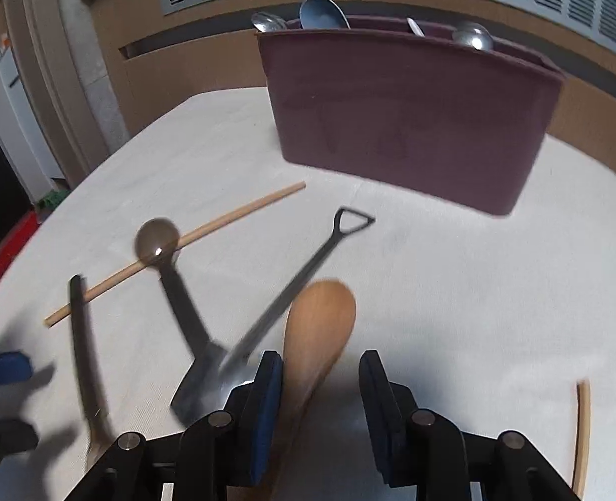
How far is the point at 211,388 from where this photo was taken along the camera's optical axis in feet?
0.386

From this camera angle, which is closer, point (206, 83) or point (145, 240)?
point (145, 240)

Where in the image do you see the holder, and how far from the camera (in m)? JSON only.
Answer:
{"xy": [412, 113], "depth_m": 0.155}

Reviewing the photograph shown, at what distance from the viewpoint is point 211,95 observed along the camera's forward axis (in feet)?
1.252

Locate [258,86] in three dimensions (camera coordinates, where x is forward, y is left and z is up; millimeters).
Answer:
(374, 68, 225)

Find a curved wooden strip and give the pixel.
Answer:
[582, 437]

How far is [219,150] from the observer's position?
0.851 feet

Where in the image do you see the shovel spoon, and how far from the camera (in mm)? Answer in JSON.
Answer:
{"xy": [272, 312], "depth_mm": 143}

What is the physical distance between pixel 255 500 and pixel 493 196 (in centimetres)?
20.3

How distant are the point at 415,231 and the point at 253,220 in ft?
0.322

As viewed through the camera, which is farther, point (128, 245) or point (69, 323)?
point (128, 245)

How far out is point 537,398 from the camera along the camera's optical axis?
0.096 meters

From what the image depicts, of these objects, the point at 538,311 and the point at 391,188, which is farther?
the point at 391,188

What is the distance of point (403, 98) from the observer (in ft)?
0.494

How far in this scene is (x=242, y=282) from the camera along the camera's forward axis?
0.516 feet

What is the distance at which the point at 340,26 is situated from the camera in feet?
0.599

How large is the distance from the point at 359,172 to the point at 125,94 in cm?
53.2

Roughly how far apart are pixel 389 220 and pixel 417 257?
0.106ft

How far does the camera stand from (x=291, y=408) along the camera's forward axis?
108mm

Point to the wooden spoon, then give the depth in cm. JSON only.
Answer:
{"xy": [319, 322], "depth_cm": 12.7}

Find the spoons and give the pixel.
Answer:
(324, 13)

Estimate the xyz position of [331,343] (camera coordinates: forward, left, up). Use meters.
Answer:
(0.122, -0.010, -0.038)
